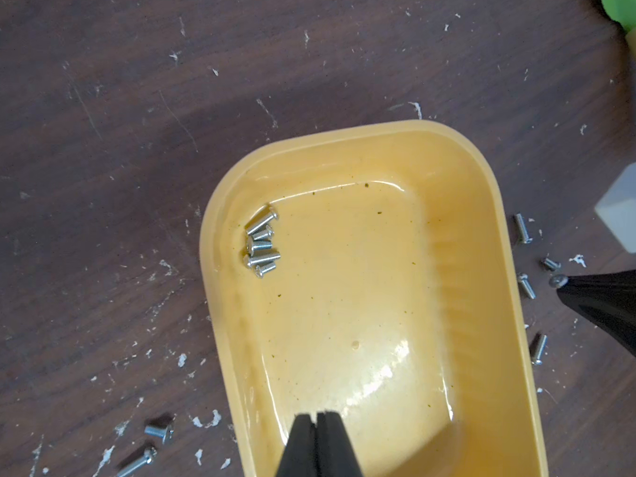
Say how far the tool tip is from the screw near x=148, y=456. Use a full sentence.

From the fingertips, the distance to the screw near x=148, y=456 comes to 15.6 cm.

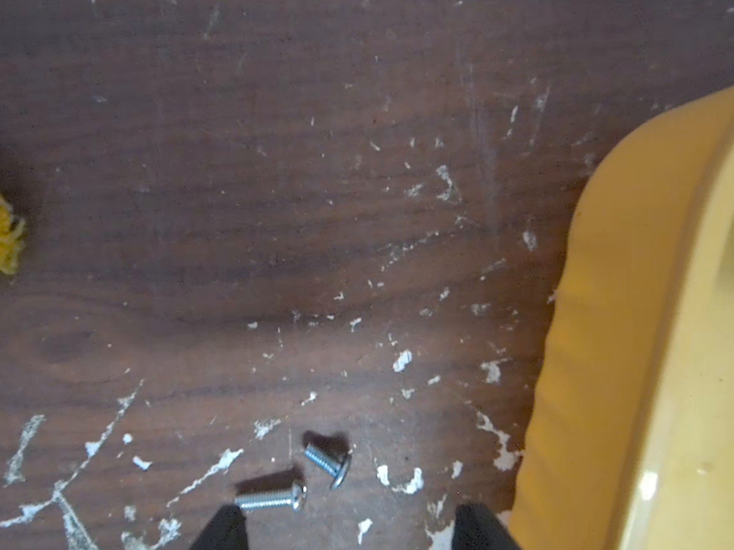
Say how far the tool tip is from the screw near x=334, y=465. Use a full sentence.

From the fingertips, the distance to the screw near x=334, y=465 comes to 5.2 cm.

